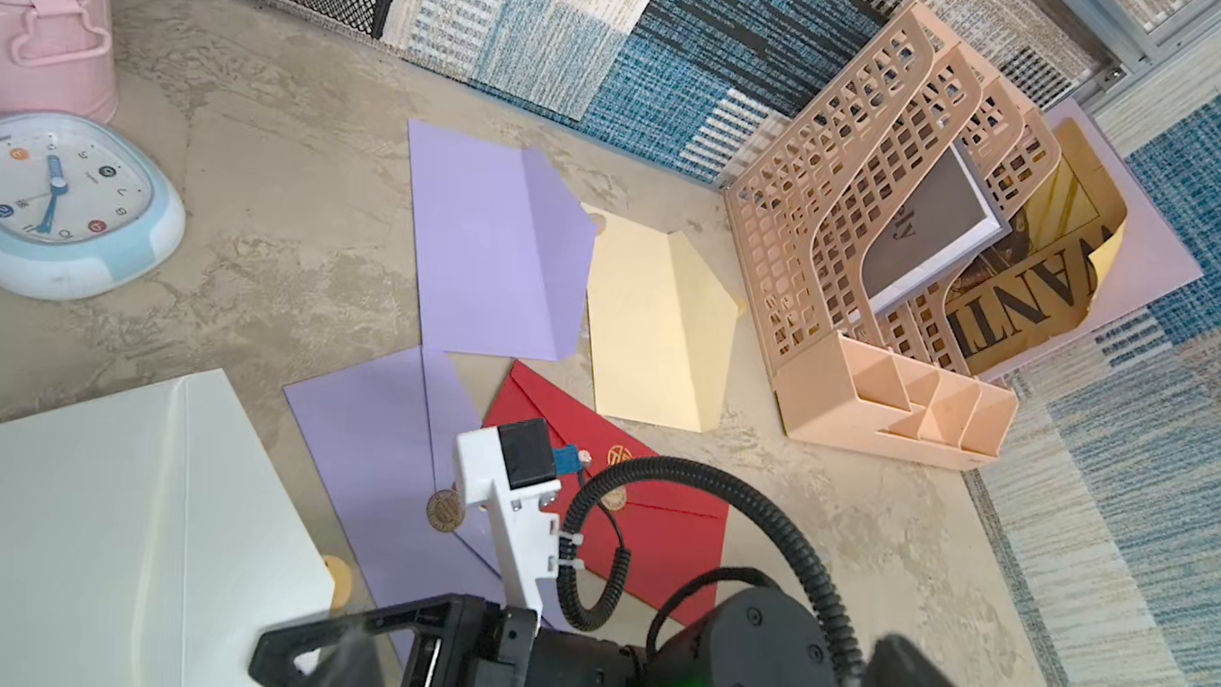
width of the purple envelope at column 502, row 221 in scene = 14.6 cm
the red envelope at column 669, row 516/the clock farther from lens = the red envelope
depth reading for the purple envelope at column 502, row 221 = 53.5 cm
